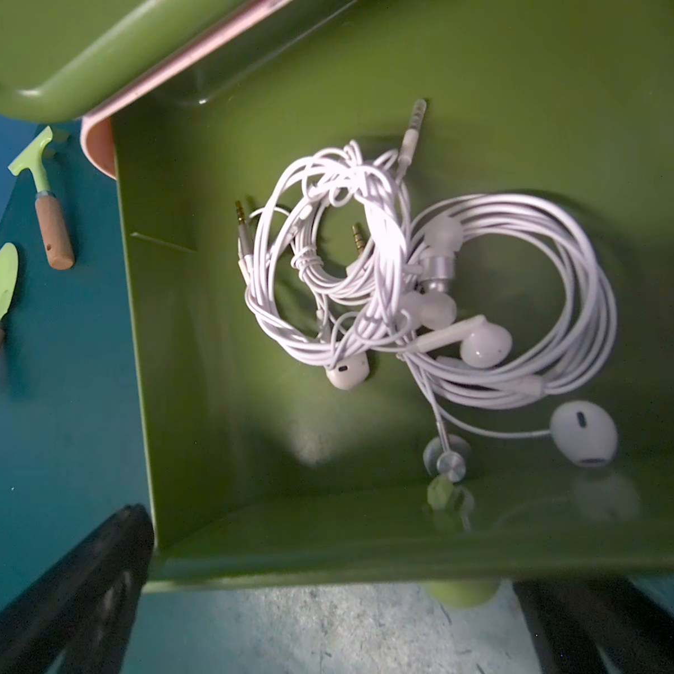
Prompt: For the gripper to line up with the pulled-out dark green plastic drawer near [187, 350], what vertical move in the gripper's frame is needed?
Response: up: 7 millimeters

Prompt: What lateral offset do the fingertips have to make up to be aligned with the pulled-out dark green plastic drawer near [187, 350]?
Response: left: 55 millimeters

